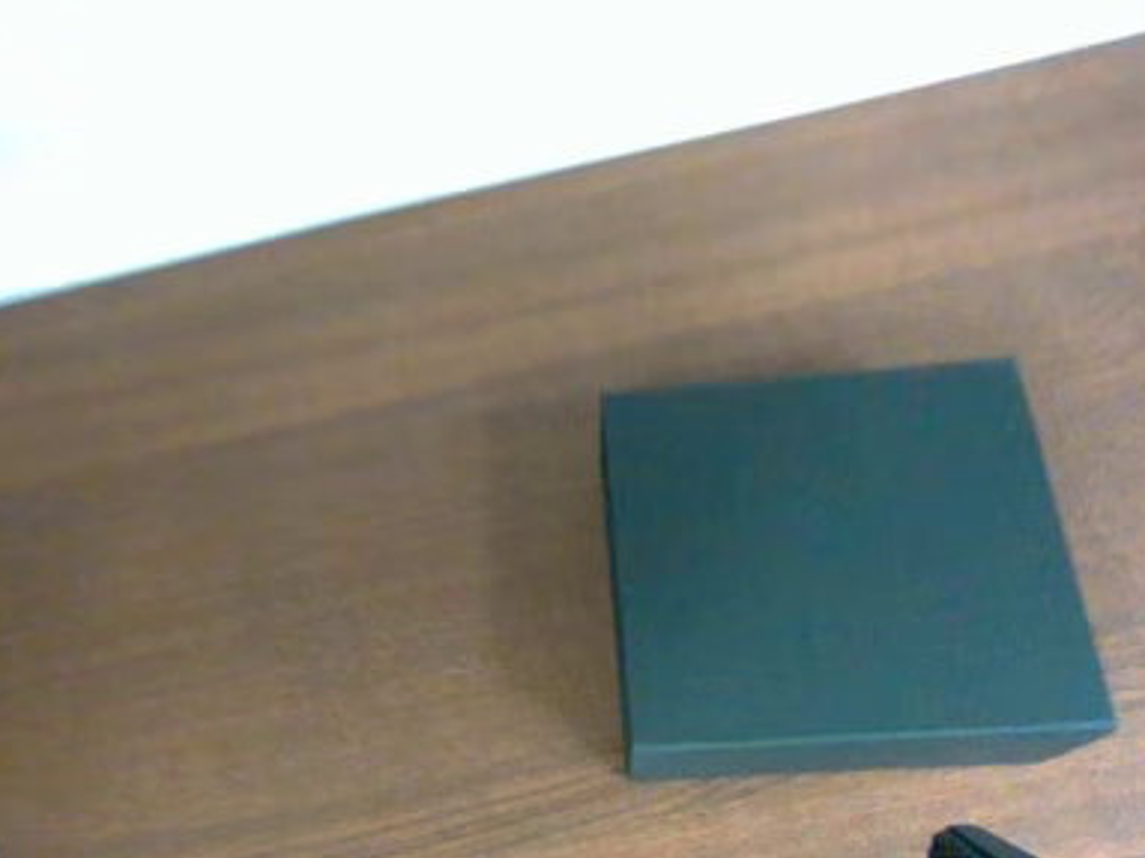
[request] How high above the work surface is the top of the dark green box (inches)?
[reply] approximately 3.4 in
